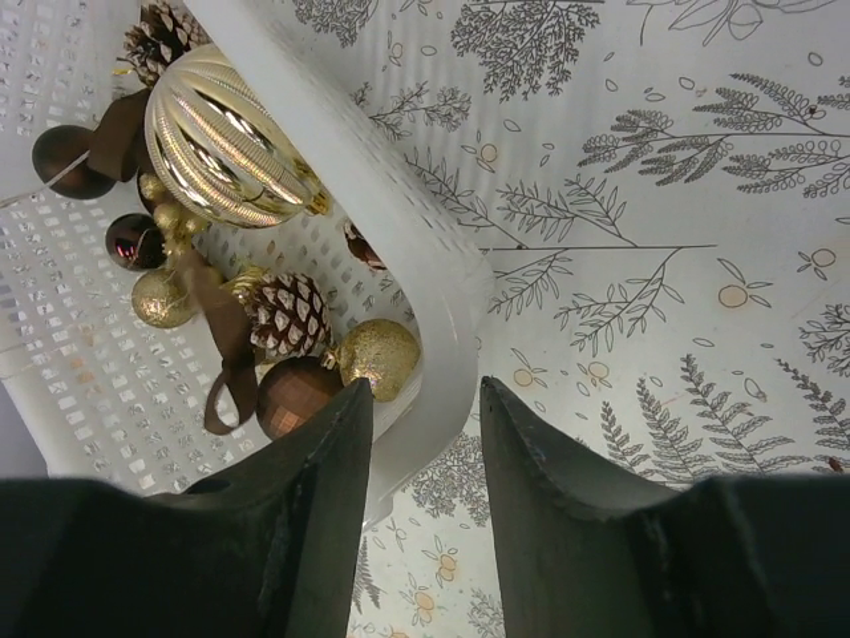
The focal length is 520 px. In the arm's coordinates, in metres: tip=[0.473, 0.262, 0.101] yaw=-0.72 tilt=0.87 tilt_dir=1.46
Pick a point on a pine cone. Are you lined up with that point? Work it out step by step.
Pine cone: pixel (287, 309)
Going straight down, the gripper lands at: (541, 336)
Error right in the image ≈ -0.110 m
Error up in the image ≈ 0.009 m
Image right, in the arm's axes = (cos(yaw), sin(yaw)) = (cos(-0.72), sin(-0.72)) = (0.752, -0.659)
Image up, in the arm's axes = (-sin(yaw), cos(yaw)) = (0.659, 0.752)
Move = error right × image right + error up × image up = -0.110 × (0.752, -0.659) + 0.009 × (0.659, 0.752) = (-0.077, 0.079) m
New position = tip + move = (0.473, 0.262) + (-0.077, 0.079) = (0.396, 0.341) m
Length of the move = √((-0.077)² + 0.079²) = 0.110 m
Lined up (within 0.02 m)? 0.110 ≥ 0.02, so no
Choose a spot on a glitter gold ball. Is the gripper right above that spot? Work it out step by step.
Glitter gold ball: pixel (161, 299)
Going straight down, the gripper lands at: (541, 336)
Error right in the image ≈ -0.225 m
Error up in the image ≈ 0.003 m
Image right, in the arm's axes = (cos(yaw), sin(yaw)) = (cos(-0.72), sin(-0.72)) = (0.752, -0.659)
Image up, in the arm's axes = (-sin(yaw), cos(yaw)) = (0.659, 0.752)
Move = error right × image right + error up × image up = -0.225 × (0.752, -0.659) + 0.003 × (0.659, 0.752) = (-0.167, 0.151) m
New position = tip + move = (0.473, 0.262) + (-0.167, 0.151) = (0.306, 0.413) m
Length of the move = √((-0.167)² + 0.151²) = 0.225 m
Lined up (within 0.02 m)? 0.225 ≥ 0.02, so no
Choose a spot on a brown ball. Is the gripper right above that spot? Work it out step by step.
Brown ball: pixel (296, 388)
Going straight down, the gripper lands at: (541, 336)
Error right in the image ≈ -0.106 m
Error up in the image ≈ -0.031 m
Image right, in the arm's axes = (cos(yaw), sin(yaw)) = (cos(-0.72), sin(-0.72)) = (0.752, -0.659)
Image up, in the arm's axes = (-sin(yaw), cos(yaw)) = (0.659, 0.752)
Move = error right × image right + error up × image up = -0.106 × (0.752, -0.659) + (-0.031) × (0.659, 0.752) = (-0.100, 0.047) m
New position = tip + move = (0.473, 0.262) + (-0.100, 0.047) = (0.373, 0.309) m
Length of the move = √((-0.100)² + 0.047²) = 0.110 m
Lined up (within 0.02 m)? 0.110 ≥ 0.02, so no
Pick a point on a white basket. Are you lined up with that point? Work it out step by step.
White basket: pixel (108, 388)
Going straight down, the gripper lands at: (541, 336)
Error right in the image ≈ -0.229 m
Error up in the image ≈ -0.044 m
Image right, in the arm's axes = (cos(yaw), sin(yaw)) = (cos(-0.72), sin(-0.72)) = (0.752, -0.659)
Image up, in the arm's axes = (-sin(yaw), cos(yaw)) = (0.659, 0.752)
Move = error right × image right + error up × image up = -0.229 × (0.752, -0.659) + (-0.044) × (0.659, 0.752) = (-0.201, 0.118) m
New position = tip + move = (0.473, 0.262) + (-0.201, 0.118) = (0.272, 0.380) m
Length of the move = √((-0.201)² + 0.118²) = 0.233 m
Lined up (within 0.02 m)? 0.233 ≥ 0.02, so no
